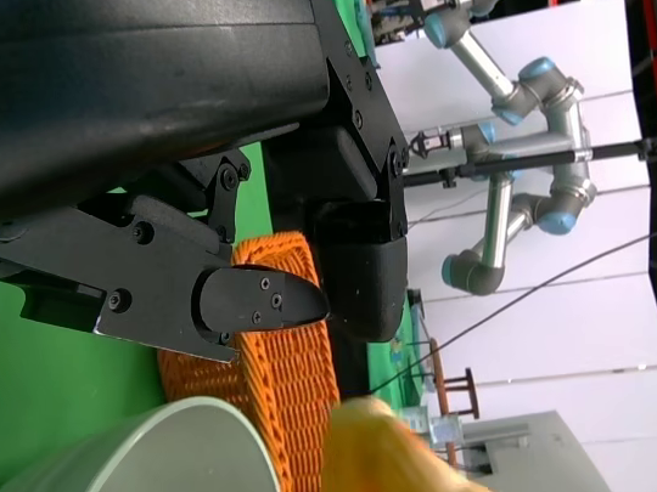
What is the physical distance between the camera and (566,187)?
5.554ft

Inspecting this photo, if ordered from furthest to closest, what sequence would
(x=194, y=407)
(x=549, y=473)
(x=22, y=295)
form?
(x=549, y=473) > (x=22, y=295) > (x=194, y=407)

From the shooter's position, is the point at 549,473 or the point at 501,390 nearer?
the point at 549,473

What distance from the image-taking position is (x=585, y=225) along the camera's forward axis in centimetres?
196.9

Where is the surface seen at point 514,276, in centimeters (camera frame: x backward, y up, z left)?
(-205.1, -13.2, -80.7)

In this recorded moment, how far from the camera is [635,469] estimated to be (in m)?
2.10

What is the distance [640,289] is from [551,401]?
61.4 centimetres

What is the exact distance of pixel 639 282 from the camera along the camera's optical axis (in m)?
1.94

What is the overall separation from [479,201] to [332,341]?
4.475 ft

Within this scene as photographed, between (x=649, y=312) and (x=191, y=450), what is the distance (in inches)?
87.62

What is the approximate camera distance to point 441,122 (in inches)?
80.78

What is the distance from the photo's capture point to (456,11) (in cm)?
144.6

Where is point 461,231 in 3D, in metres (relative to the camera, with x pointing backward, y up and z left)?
(-2.107, 0.066, -0.593)

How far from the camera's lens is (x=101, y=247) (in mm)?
88

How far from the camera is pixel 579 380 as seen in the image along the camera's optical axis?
2.05 metres

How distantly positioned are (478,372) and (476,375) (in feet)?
0.07

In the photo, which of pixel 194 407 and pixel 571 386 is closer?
pixel 194 407

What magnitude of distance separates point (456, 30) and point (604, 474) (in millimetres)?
2024

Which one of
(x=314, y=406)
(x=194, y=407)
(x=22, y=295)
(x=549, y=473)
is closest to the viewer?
(x=194, y=407)

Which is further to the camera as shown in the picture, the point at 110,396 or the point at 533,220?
the point at 533,220

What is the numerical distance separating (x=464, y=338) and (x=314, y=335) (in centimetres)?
178.9

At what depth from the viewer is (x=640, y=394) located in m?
2.01

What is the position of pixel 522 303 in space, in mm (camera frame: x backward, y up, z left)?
(-2045, -248, -842)
